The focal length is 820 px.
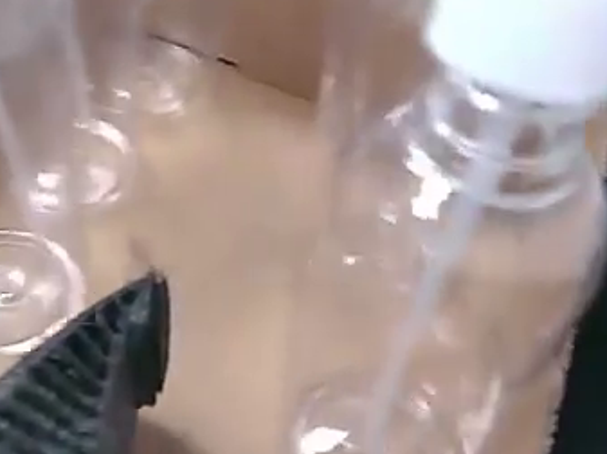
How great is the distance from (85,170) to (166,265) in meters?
0.036

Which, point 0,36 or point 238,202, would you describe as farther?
point 238,202

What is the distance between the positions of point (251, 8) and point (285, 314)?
95 mm

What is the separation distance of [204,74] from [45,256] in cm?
8.4

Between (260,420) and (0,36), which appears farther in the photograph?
(260,420)

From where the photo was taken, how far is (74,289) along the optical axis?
191 mm

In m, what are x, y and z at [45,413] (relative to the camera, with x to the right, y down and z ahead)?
(-0.030, 0.022, 0.096)

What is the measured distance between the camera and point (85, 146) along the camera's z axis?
0.218 metres

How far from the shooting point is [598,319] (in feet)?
0.689

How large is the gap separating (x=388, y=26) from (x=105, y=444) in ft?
0.310

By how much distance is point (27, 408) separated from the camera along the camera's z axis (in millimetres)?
96

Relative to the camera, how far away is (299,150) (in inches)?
9.19

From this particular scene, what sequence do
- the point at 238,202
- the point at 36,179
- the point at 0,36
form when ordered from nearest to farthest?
the point at 0,36 < the point at 36,179 < the point at 238,202

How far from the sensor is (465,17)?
10.1 centimetres

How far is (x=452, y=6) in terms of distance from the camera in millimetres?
102

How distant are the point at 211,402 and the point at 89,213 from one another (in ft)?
0.201

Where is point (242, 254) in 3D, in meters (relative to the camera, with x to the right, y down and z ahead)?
(-0.016, 0.007, 0.209)

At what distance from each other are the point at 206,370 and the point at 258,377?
0.040 ft

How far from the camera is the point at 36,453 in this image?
9.1 centimetres

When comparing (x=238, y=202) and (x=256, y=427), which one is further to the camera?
(x=238, y=202)

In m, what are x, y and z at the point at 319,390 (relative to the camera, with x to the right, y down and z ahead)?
(0.003, 0.036, 0.185)

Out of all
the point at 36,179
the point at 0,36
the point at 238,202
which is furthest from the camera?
the point at 238,202

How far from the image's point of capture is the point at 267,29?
0.242 meters
